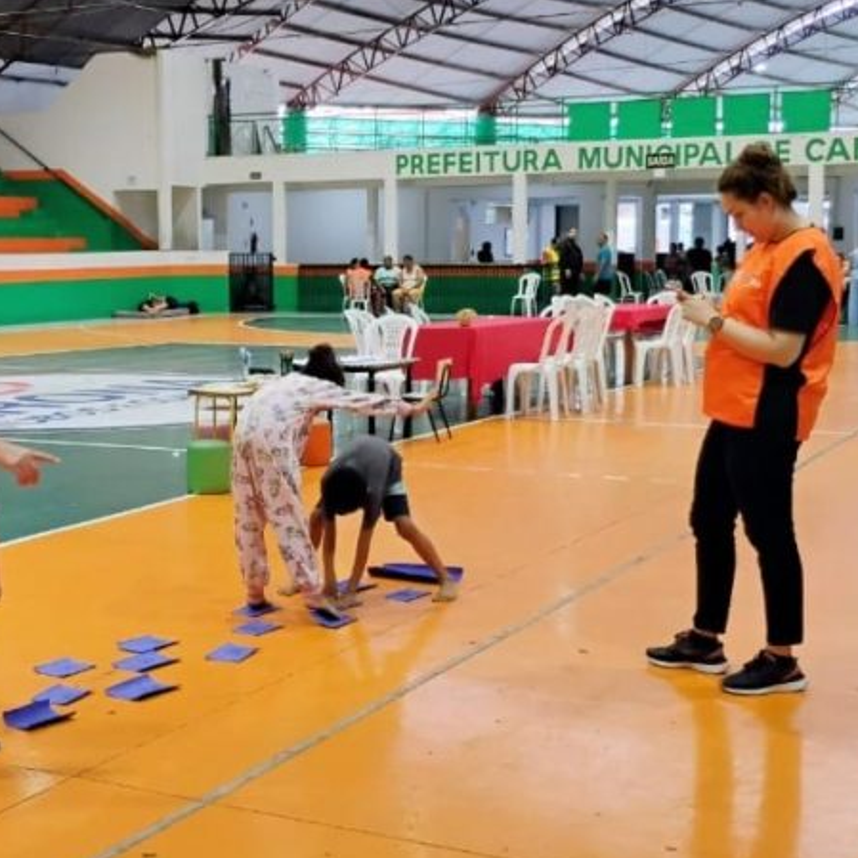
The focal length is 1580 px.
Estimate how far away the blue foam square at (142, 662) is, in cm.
639.3
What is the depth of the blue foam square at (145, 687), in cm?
597.7
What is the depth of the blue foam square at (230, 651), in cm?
648.0
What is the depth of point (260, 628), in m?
6.934
